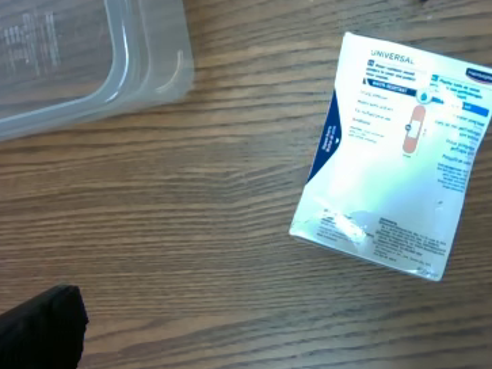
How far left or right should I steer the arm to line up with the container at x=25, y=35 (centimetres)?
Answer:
17.9 to the left
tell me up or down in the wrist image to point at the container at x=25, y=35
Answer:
up
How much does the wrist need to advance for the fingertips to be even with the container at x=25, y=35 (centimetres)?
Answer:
22.7
